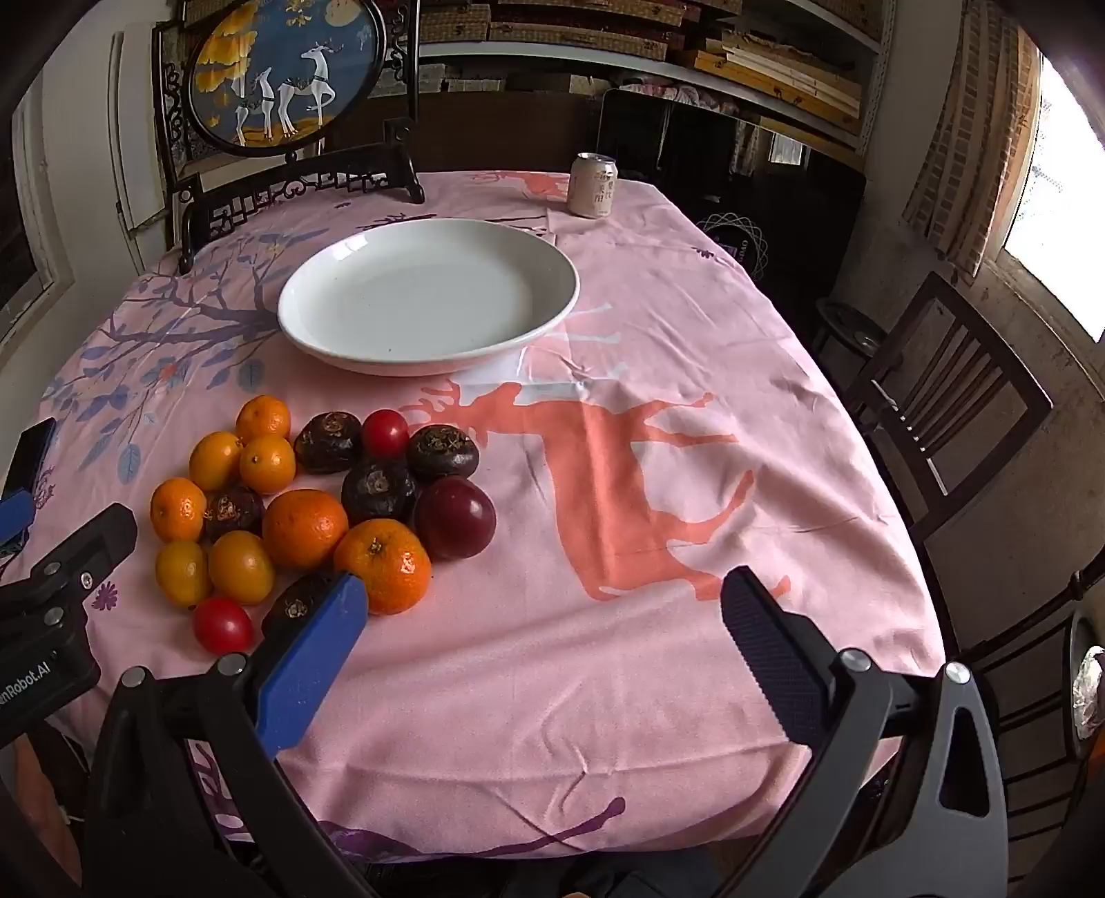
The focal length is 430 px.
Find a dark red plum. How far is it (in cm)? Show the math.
Position in the image: (455, 519)
Edges: (432, 483), (476, 554)
Apparent span = sqrt((476 - 432)^2 + (554 - 483)^2) = 84 px
True span ≈ 4.0 cm
Depth = focal length * true span / apparent span = 430 * 4.0 / 84 = 20.5 cm
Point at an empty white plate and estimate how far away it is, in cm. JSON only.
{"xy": [429, 294], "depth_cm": 34.9}
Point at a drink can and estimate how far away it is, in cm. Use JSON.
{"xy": [593, 186], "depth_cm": 49.5}
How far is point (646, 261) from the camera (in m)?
0.439
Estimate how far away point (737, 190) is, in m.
1.054
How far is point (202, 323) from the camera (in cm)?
32.0
